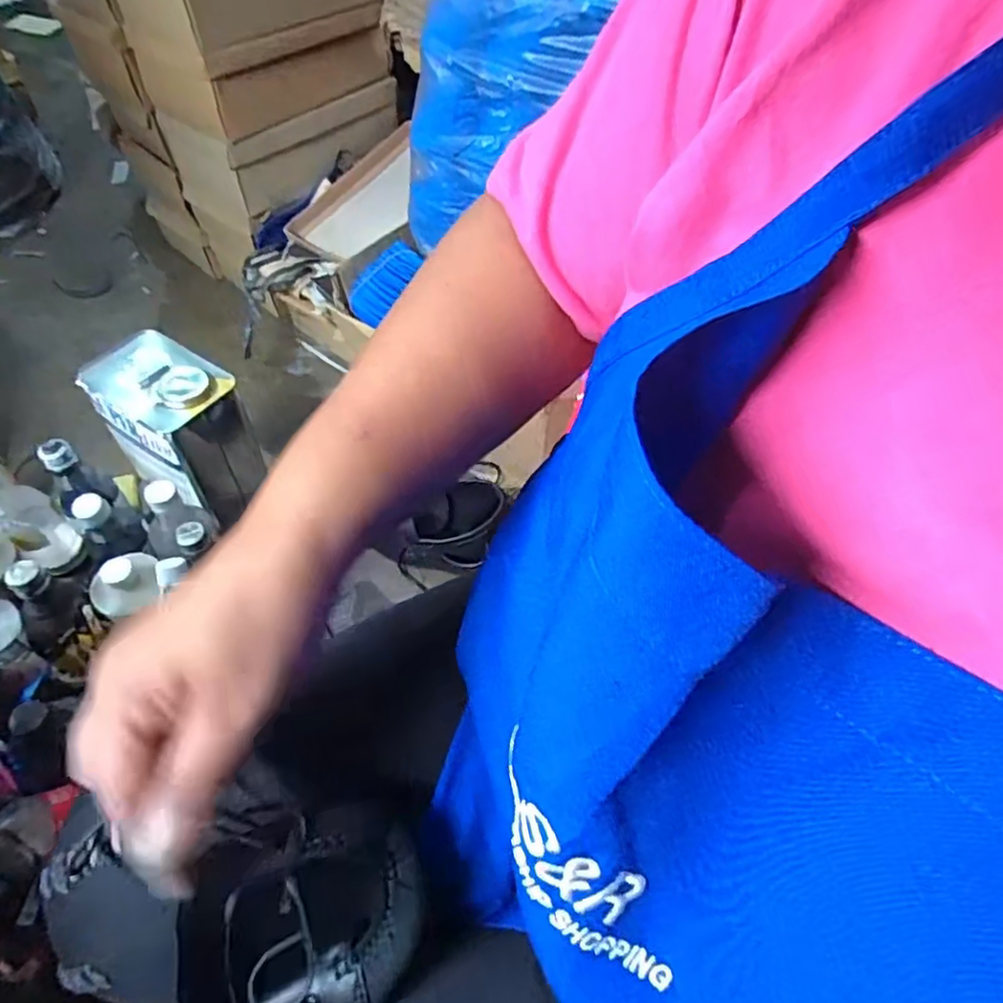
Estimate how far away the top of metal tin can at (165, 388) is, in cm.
72.5
